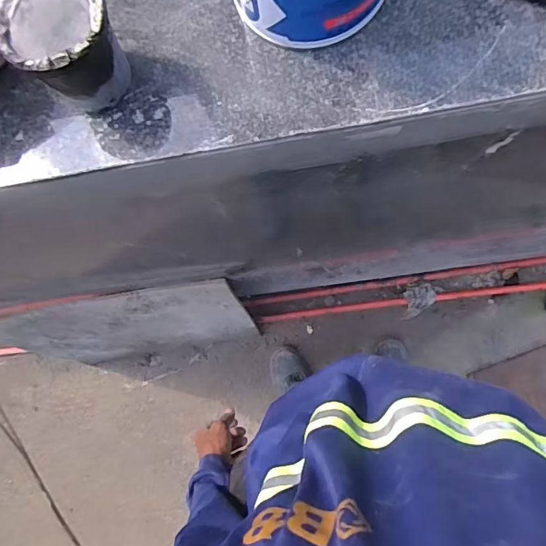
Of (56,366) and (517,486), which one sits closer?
(517,486)

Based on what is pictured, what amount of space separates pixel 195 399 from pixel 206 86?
1.309 metres

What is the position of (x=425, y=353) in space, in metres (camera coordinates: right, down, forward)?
(0.446, 0.238, 1.424)

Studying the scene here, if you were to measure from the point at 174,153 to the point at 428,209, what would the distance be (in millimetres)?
1247

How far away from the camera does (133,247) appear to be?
1.529m

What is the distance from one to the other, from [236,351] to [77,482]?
66.2 cm

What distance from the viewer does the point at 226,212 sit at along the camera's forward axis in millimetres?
1498

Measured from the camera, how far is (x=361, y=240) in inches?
58.23

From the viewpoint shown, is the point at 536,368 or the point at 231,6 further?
the point at 536,368

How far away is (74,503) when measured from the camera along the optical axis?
1.438m

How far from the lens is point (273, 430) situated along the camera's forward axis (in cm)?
54.8

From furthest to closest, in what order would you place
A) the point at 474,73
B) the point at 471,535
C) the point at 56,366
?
1. the point at 56,366
2. the point at 474,73
3. the point at 471,535

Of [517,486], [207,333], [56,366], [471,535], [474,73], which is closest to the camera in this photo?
[471,535]

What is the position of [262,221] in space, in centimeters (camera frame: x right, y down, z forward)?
(-3.5, -15.4, 147.4)

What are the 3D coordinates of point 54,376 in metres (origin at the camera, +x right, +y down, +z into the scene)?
(-0.726, 0.346, 1.518)

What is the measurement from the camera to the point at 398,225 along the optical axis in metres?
1.454

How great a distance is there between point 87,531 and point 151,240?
972mm

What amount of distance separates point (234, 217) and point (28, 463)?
40.67 inches

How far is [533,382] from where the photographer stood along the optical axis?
1361mm

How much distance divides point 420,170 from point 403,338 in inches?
19.16

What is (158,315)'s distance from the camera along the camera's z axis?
1.088 metres

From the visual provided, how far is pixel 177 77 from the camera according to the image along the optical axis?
32.8 cm

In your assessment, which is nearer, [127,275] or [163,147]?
[163,147]
